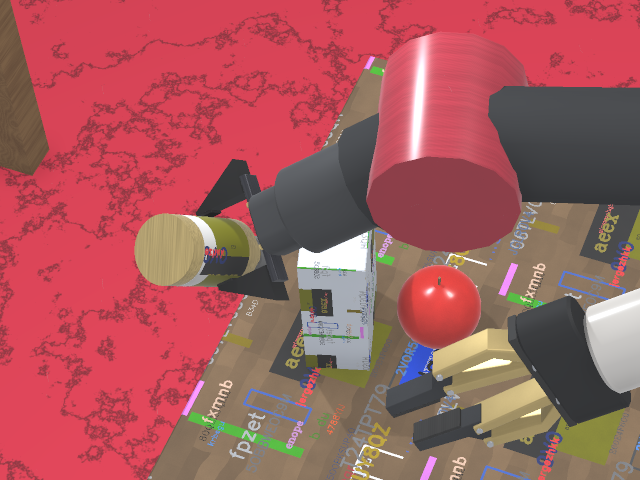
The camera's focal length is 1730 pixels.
Query: Measure the straight-line distance from the box near (339, 303) to the bottle near (195, 250). (Unit: m)
Result: 0.28 meters
Query: Camera distance of the spot at (449, 198)? (Unit: m)
Result: 1.22 meters
Query: Could you estimate how far the bottle near (195, 250) is from the camera? (Unit: m)
Result: 1.30 meters
Query: Tell me how far into the scene the box near (339, 303) sits, measured from the camera. (Unit: m)
Result: 1.55 meters
Query: The spot at (447, 287) and the spot at (208, 174): distance? (Unit: m)
Result: 1.29 meters
Query: Give the depth of the spot at (605, 118) relative to the camera. (Unit: m)
Result: 1.19 meters
Query: what's the real distance the spot at (449, 198) to the spot at (332, 335)
(Unit: m)
Result: 0.40 meters
Query: Which of the spot at (268, 293) and the spot at (450, 324) is the camera farther from?
Result: The spot at (450, 324)
